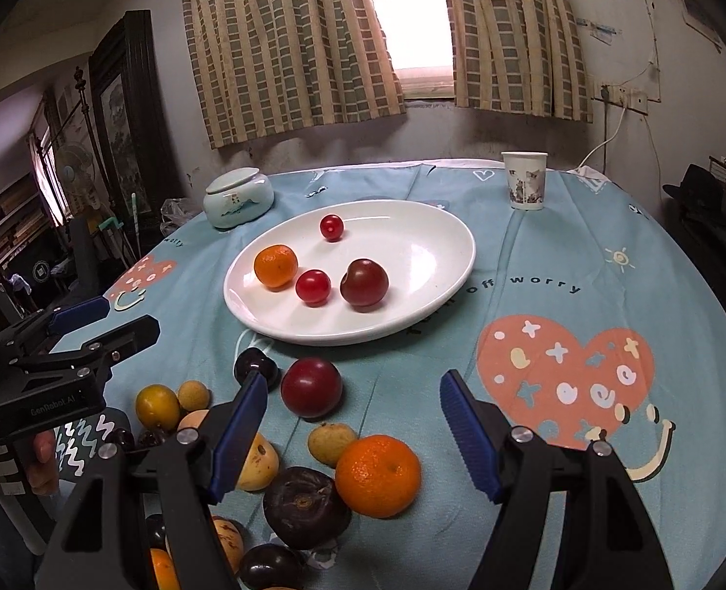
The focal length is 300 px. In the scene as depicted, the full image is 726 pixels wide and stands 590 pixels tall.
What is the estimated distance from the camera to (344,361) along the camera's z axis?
0.721 ft

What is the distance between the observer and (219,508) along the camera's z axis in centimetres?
13.6

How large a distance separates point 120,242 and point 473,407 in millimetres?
2350

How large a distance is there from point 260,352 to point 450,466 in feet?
0.51

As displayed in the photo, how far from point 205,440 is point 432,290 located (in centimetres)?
22.5

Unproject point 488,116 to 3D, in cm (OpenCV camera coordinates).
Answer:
(44.2, -61.9, 84.6)

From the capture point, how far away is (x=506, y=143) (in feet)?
2.89

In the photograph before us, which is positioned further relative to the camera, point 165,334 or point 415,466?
point 165,334

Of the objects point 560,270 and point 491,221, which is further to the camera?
point 491,221

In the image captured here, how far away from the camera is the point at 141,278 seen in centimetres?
40.1

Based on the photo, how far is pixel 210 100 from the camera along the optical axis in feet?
3.31

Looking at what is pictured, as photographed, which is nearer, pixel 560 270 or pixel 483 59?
pixel 560 270

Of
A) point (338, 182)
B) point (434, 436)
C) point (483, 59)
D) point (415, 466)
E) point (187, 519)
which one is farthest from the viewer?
point (483, 59)

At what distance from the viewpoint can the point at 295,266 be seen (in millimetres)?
299

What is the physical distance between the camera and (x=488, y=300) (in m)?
0.25

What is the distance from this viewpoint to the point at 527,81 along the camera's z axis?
607 mm

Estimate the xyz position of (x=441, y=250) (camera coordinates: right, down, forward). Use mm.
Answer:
(83, -47, 308)

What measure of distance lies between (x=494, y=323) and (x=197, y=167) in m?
1.65

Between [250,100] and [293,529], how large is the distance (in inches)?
52.37

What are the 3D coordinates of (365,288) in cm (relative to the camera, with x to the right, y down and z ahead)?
(0.2, -0.5, 23.8)

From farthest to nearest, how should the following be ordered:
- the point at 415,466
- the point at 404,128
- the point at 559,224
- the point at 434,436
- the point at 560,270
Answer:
the point at 404,128 → the point at 559,224 → the point at 560,270 → the point at 434,436 → the point at 415,466

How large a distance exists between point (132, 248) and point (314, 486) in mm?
2028

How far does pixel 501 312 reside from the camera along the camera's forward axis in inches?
9.16
